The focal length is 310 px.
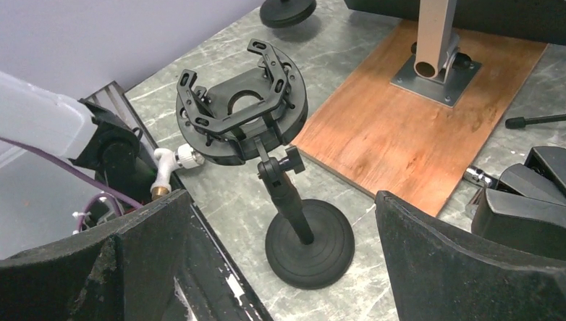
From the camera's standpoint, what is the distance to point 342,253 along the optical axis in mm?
362

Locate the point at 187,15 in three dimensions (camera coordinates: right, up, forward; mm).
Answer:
(-202, 305, 663)

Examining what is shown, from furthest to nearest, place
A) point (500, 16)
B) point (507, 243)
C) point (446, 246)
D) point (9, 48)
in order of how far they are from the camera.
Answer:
point (9, 48) → point (500, 16) → point (507, 243) → point (446, 246)

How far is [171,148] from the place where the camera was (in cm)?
53.2

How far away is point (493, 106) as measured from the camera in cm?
41.9

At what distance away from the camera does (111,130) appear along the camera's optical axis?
0.377 metres

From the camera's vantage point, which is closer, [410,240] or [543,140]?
[410,240]

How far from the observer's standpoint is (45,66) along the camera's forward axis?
0.576 metres

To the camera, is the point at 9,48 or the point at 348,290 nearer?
the point at 348,290

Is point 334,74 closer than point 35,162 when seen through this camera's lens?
Yes

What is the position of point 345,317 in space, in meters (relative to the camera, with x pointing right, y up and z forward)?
(0.068, -0.170, 0.340)

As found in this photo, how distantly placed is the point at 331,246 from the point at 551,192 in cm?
25.1

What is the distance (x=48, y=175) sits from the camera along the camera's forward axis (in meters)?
0.561

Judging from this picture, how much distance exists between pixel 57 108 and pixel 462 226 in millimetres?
463

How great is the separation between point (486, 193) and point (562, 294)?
118 millimetres

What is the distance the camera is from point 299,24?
631mm

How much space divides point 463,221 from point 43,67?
2.367 feet

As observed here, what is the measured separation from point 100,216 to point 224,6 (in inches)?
19.76

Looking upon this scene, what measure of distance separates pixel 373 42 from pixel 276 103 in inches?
15.98

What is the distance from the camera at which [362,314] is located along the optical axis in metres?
0.337

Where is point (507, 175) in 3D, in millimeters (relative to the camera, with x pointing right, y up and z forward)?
(113, -8, 153)

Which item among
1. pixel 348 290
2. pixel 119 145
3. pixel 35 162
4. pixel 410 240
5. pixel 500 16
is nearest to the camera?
pixel 410 240

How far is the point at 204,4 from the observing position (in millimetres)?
669
